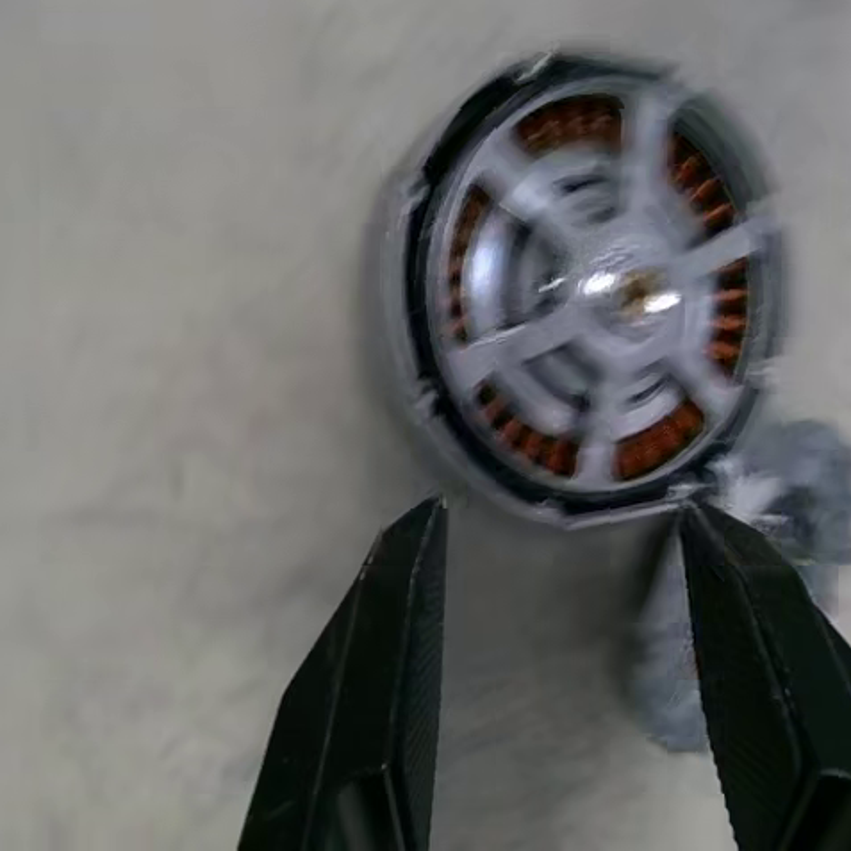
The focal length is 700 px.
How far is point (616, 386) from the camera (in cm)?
13.9
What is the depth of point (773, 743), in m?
0.067
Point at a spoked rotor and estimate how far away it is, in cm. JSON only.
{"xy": [594, 298], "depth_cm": 13.8}
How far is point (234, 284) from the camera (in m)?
0.128
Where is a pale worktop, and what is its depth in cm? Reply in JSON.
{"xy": [138, 352], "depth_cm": 12.3}
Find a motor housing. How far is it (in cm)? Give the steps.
Pixel: (461, 450)
Edge pixels: (574, 52), (574, 527)
Size in the image = 527 − 52 = 475 px
Physical size ≈ 9.5 cm
Depth = focal length × physical size / size in the image = 700 × 9.5 / 475 = 14.0 cm
